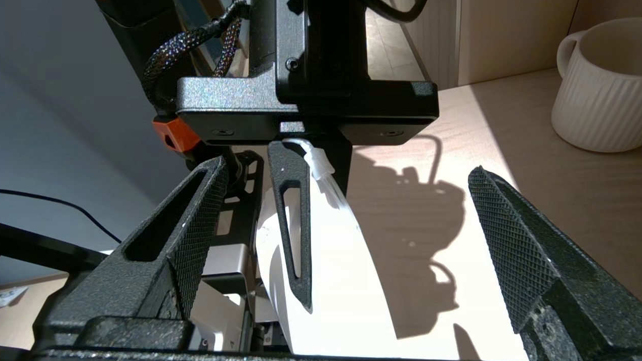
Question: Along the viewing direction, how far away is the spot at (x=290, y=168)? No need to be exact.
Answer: The spot at (x=290, y=168) is at a depth of 16 cm.

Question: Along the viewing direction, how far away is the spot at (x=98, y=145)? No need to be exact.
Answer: The spot at (x=98, y=145) is at a depth of 93 cm.

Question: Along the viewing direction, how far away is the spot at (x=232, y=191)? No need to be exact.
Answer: The spot at (x=232, y=191) is at a depth of 64 cm.

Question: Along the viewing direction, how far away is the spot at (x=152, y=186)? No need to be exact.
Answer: The spot at (x=152, y=186) is at a depth of 109 cm.

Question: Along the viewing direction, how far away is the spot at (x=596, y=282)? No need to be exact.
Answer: The spot at (x=596, y=282) is at a depth of 7 cm.

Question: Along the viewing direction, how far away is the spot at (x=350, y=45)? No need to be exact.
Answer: The spot at (x=350, y=45) is at a depth of 16 cm.

